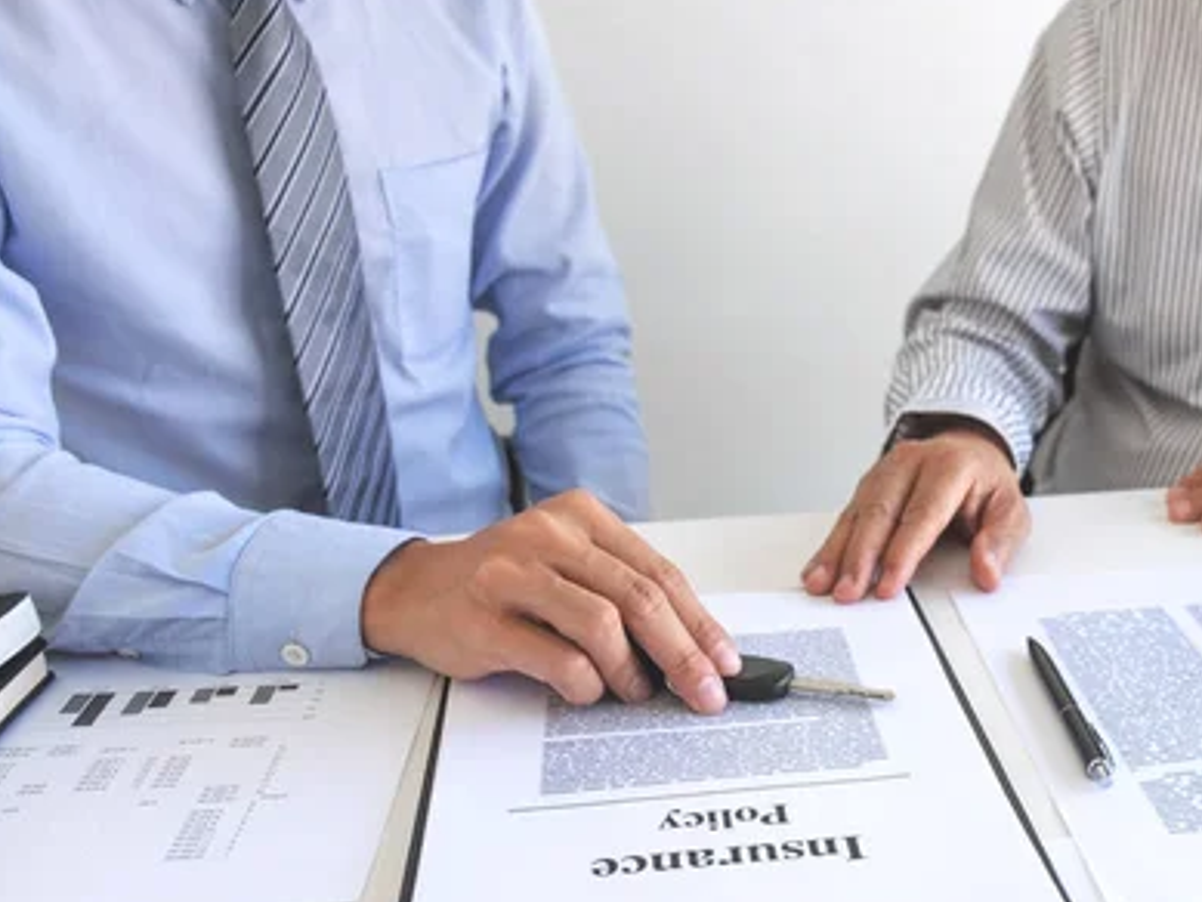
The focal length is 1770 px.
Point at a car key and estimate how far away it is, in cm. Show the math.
Position in the image: (789, 684)
Endpoints: (724, 678), (894, 696)
Apparent size = sqrt((894 - 724)^2 + (696 - 678)^2) = 171 px
Real size: about 6.5 cm
Distance from the camera = focal length * real size / apparent size = 1770 * 6.5 / 171 = 67.3 cm
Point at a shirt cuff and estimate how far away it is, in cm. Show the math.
Position in the image: (304, 591)
Endpoints: (236, 668), (363, 526)
Apparent size = sqrt((363 - 236)^2 + (668 - 526)^2) = 191 px
Real size: about 7.7 cm
Distance from the camera = focal length * real size / apparent size = 1770 * 7.7 / 191 = 71.4 cm
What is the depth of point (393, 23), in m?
0.956
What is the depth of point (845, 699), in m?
0.677
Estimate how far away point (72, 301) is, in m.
0.875
